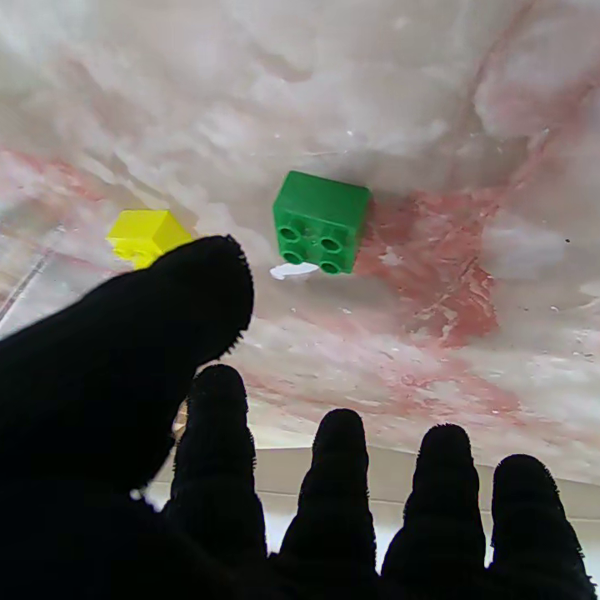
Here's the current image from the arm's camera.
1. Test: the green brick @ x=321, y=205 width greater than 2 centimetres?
Yes.
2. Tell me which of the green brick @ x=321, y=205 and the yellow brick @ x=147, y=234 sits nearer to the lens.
The green brick.
